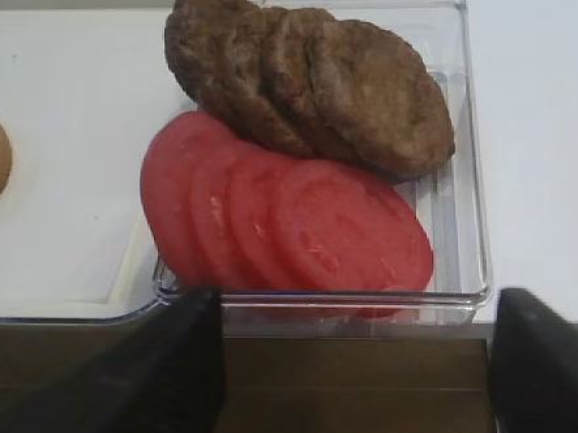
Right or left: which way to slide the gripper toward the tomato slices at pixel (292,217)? Left.
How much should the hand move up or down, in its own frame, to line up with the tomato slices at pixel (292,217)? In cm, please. Down 3.7 centimetres.
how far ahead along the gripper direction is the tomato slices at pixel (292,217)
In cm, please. Around 14.6 centimetres.
